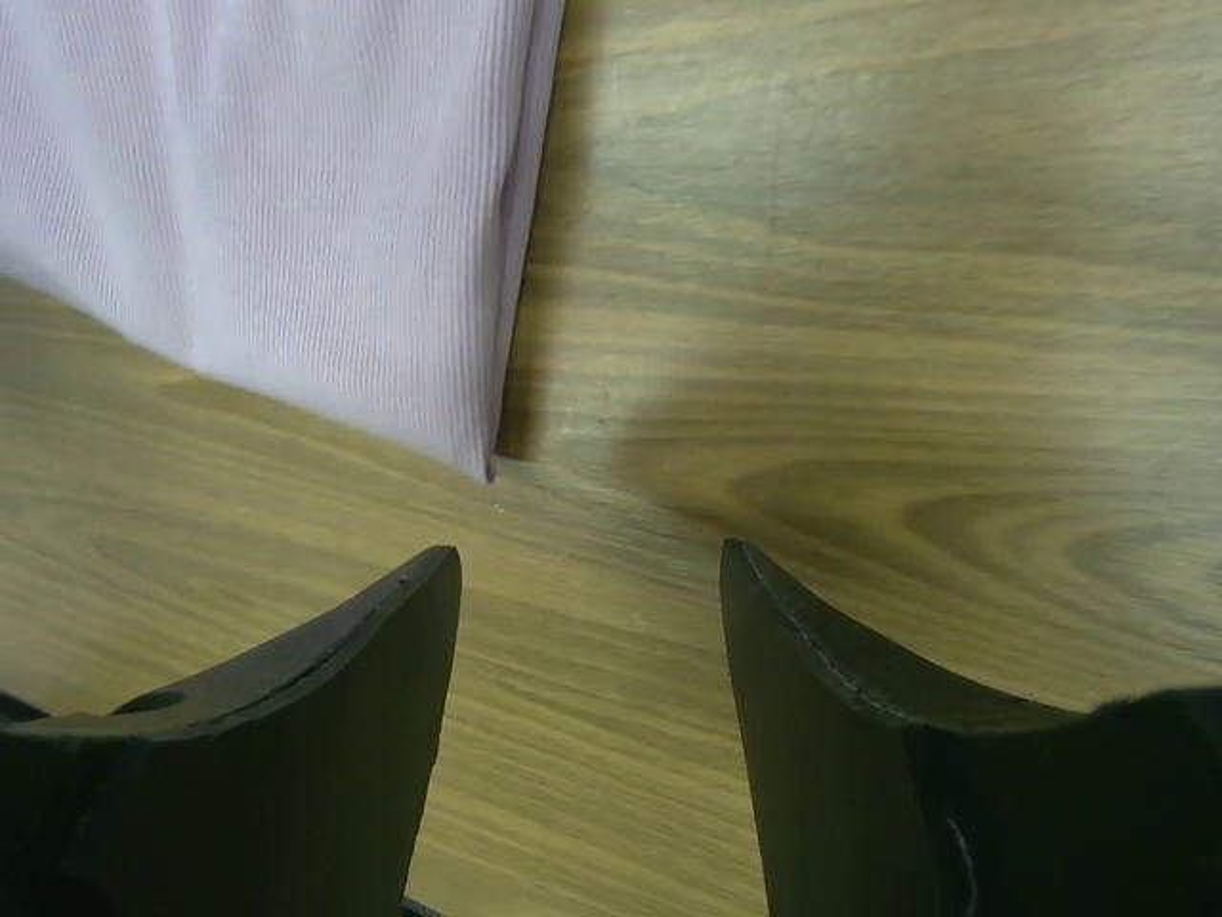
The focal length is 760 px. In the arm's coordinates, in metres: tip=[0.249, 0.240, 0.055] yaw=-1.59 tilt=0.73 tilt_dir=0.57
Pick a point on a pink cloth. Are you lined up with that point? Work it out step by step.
Pink cloth: pixel (281, 190)
Where the gripper would land if lowered vertically: (650, 513)
Error right in the picture ≈ -0.081 m
Error up in the picture ≈ 0.073 m
Picture right, in the arm's axes = (cos(yaw), sin(yaw)) = (cos(-1.59), sin(-1.59)) = (-0.019, -1.000)
Picture up, in the arm's axes = (-sin(yaw), cos(yaw)) = (1.000, -0.019)
Move = error right × picture right + error up × picture up = -0.081 × (-0.019, -1.000) + 0.073 × (1.000, -0.019) = (0.075, 0.080) m
Target = tip + move = (0.249, 0.240) + (0.075, 0.080) = (0.324, 0.320) m
Length of the move = √(0.075² + 0.080²) = 0.110 m
Lined up (within 0.02 m)? 0.110 ≥ 0.02, so no
